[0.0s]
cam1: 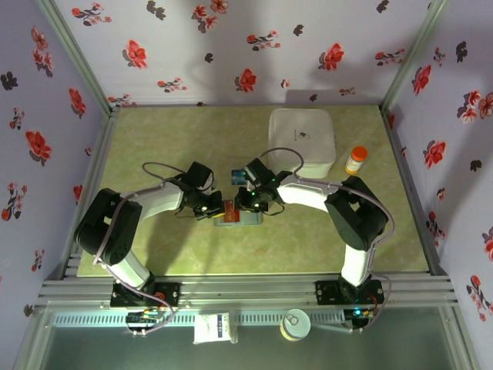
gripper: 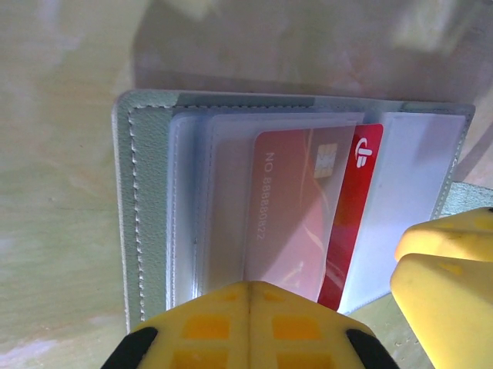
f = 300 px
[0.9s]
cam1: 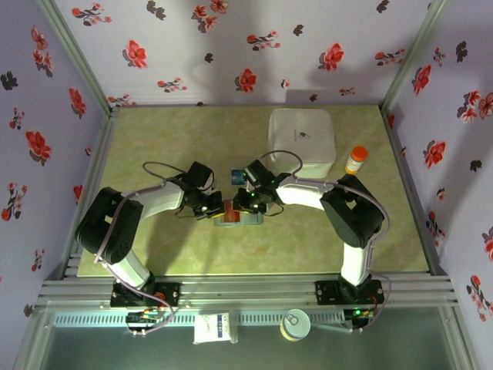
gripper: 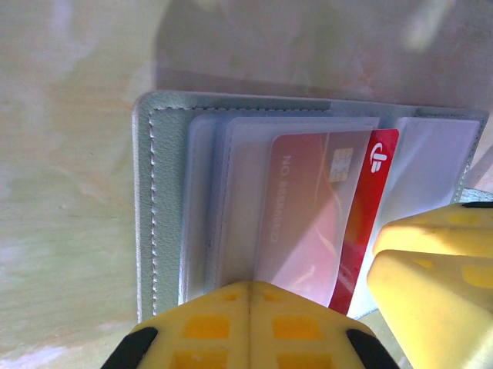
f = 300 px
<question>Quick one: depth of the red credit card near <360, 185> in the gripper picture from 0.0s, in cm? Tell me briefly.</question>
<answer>Maybe 10.9 cm.</answer>
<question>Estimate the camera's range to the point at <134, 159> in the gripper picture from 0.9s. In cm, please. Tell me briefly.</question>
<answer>It's about 7.1 cm away.</answer>
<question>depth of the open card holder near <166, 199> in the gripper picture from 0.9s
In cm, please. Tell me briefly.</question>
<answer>Roughly 7.4 cm from the viewpoint.</answer>
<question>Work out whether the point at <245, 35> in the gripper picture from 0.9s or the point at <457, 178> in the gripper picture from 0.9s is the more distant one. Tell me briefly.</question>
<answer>Farther: the point at <457, 178> in the gripper picture from 0.9s</answer>
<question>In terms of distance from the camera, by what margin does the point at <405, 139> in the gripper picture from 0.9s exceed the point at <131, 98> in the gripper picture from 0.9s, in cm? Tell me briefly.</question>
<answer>It's 4.4 cm deeper.</answer>
